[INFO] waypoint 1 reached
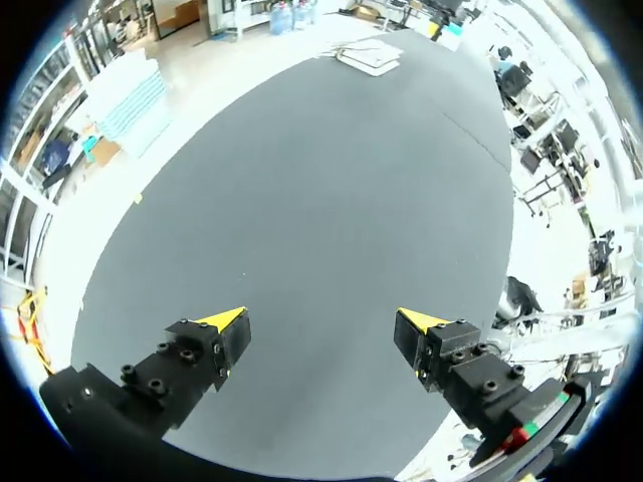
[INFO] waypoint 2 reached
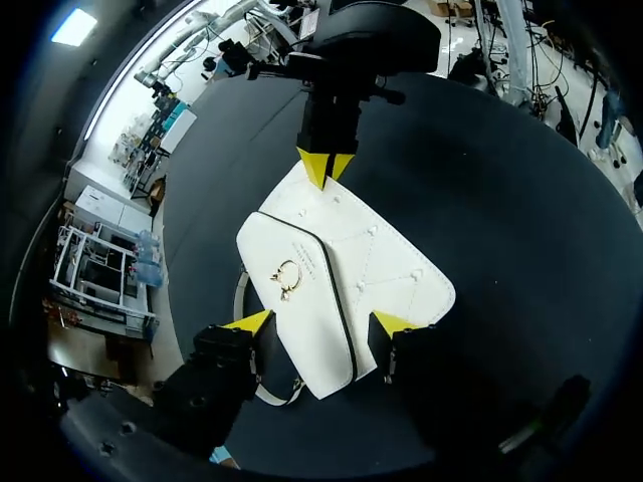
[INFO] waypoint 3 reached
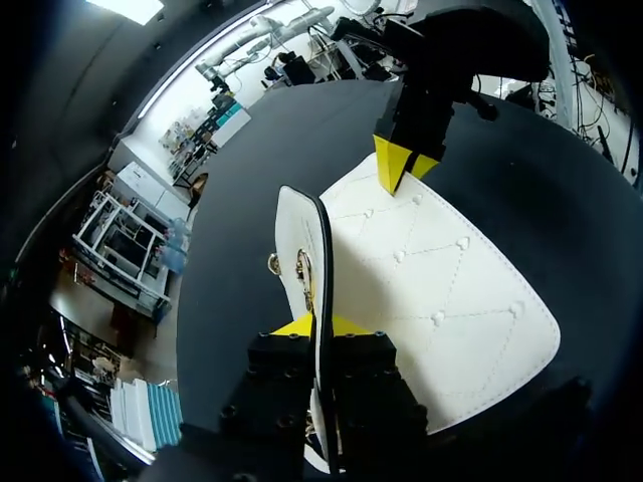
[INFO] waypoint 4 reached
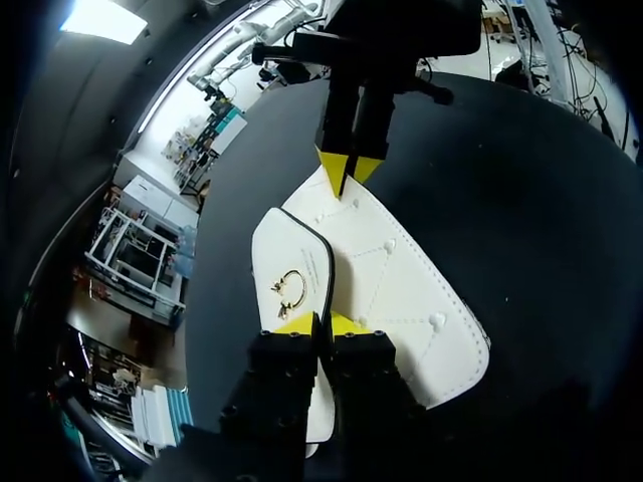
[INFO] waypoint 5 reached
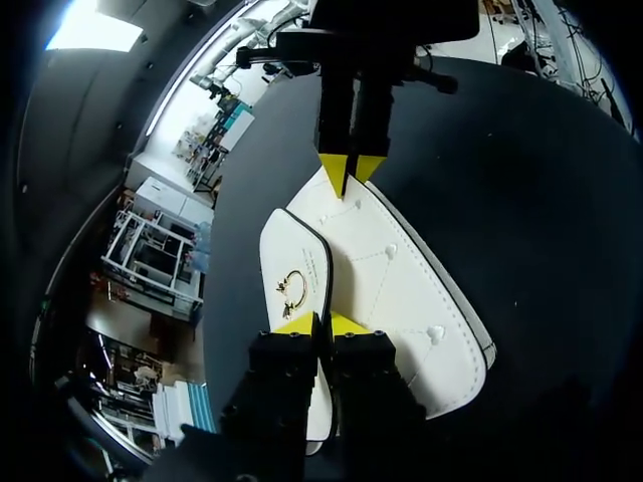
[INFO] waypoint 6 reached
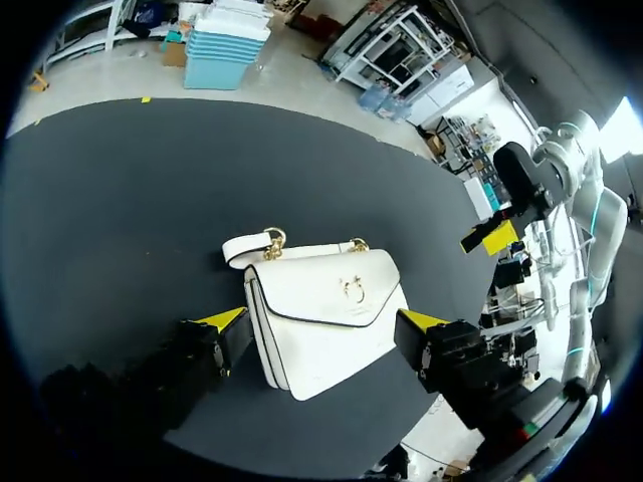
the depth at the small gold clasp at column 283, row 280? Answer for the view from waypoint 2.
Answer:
It's about 17.6 centimeters away.
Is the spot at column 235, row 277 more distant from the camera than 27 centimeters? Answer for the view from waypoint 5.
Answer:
yep
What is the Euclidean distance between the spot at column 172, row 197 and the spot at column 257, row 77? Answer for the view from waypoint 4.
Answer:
Roughly 363.5 centimeters.
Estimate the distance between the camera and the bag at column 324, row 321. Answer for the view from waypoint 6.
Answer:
Maybe 19.3 centimeters.
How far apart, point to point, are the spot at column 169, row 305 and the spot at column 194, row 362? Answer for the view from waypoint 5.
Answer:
About 107.1 centimeters.
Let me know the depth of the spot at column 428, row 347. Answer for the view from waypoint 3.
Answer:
I'd say 8.7 centimeters.
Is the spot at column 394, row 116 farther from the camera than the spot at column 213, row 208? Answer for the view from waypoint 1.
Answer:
yep
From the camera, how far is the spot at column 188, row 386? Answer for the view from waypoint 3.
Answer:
The camera is 23.2 centimeters from the spot at column 188, row 386.
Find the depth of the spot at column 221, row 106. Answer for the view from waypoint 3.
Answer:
About 389.0 centimeters from the camera.
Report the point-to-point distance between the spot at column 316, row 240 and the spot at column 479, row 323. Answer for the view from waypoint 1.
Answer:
Roughly 33.3 centimeters in a straight line.
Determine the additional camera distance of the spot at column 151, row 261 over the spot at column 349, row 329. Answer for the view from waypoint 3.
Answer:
by 275.6 centimeters
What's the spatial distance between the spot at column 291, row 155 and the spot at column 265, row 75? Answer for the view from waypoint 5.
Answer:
545.7 centimeters
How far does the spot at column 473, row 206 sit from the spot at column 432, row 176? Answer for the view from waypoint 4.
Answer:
Around 5.2 centimeters, point to point.
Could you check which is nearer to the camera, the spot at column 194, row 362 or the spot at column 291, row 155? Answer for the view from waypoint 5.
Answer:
the spot at column 291, row 155
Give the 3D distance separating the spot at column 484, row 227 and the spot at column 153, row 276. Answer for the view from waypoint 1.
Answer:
About 61.2 centimeters apart.
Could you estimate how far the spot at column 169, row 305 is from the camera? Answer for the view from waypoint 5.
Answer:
It's 232.2 centimeters away.
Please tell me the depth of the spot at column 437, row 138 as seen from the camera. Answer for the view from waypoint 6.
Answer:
About 429.8 centimeters.
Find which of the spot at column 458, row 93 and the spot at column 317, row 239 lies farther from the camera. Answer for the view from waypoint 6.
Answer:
The farther one is the spot at column 458, row 93.
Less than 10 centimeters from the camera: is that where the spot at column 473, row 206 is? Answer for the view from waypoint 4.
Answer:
nope
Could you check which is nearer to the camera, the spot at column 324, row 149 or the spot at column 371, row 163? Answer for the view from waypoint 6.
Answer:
I'd say the spot at column 324, row 149.
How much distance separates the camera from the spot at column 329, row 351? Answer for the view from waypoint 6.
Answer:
The depth is 18.3 centimeters.
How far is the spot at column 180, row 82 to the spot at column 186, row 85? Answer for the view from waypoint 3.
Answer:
Estimated: 21.1 centimeters.
